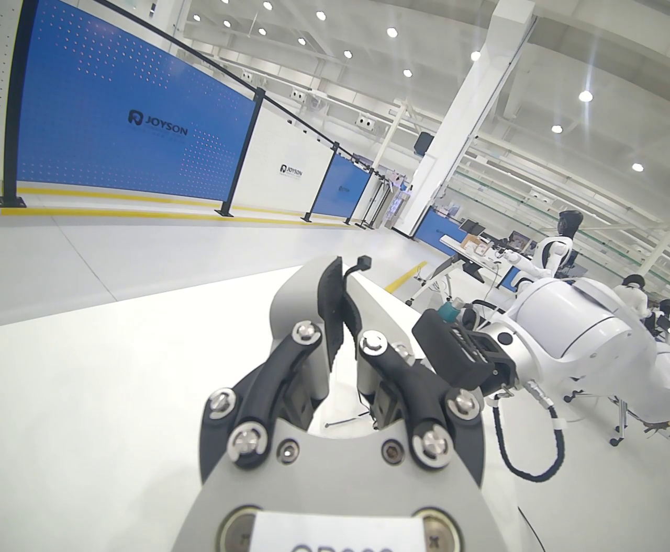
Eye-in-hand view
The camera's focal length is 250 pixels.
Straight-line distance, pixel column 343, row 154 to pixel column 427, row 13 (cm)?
273
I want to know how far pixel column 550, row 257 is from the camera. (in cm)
209
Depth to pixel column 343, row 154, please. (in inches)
133
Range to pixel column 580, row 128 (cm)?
400
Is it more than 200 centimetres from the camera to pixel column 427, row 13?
yes
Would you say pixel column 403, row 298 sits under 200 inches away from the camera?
yes
